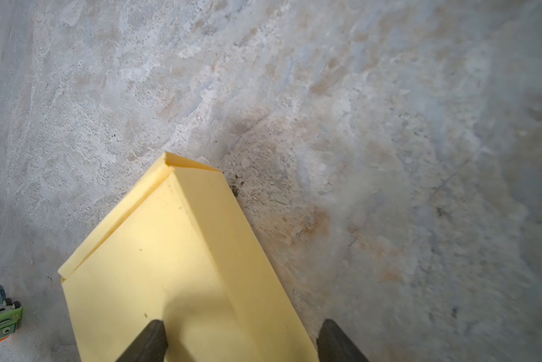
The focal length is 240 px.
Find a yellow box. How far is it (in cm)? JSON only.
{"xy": [173, 261], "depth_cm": 9.6}
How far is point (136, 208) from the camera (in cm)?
10.6
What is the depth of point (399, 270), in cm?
9.7
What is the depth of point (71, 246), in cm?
21.6
